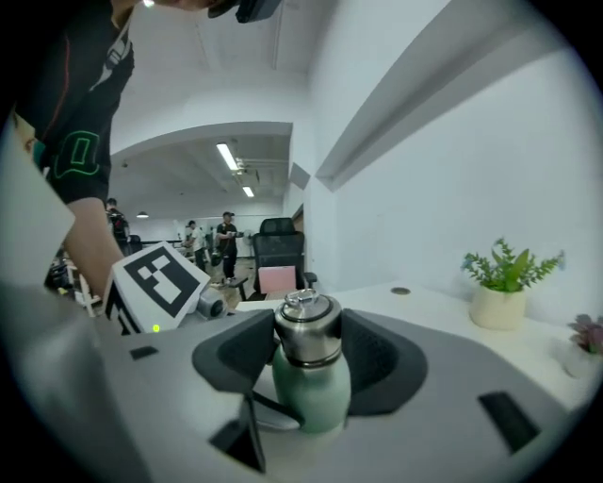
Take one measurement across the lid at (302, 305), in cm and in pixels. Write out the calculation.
Actual span ≈ 3.8 cm
Edge pixels: (280, 308), (332, 303)
Span in the image = √((332 - 280)² + (308 - 303)²) = 52 px
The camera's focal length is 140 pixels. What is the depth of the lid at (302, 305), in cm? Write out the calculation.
Distance from the camera = focal length · actual span / span in the image = 140 · 3.8 / 52 = 10.2 cm
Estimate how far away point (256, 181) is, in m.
4.394
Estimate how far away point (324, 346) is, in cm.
8.8
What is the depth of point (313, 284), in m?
1.203
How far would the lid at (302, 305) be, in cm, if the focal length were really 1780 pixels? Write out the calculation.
Distance from the camera = focal length · actual span / span in the image = 1780 · 3.8 / 52 = 130.1 cm
